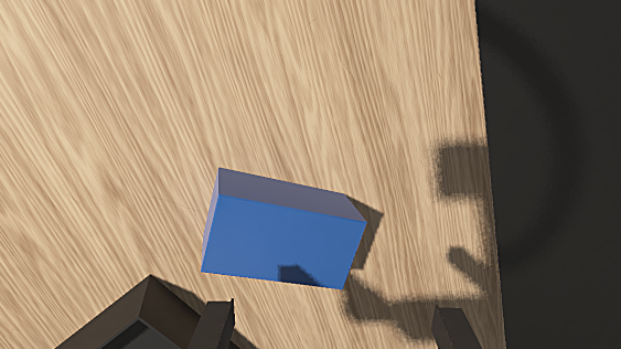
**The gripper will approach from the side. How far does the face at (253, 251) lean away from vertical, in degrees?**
90

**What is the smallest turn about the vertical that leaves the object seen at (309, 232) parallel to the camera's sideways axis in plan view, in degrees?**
17

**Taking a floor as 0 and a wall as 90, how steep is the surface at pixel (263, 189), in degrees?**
90

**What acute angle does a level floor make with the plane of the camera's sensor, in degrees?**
22

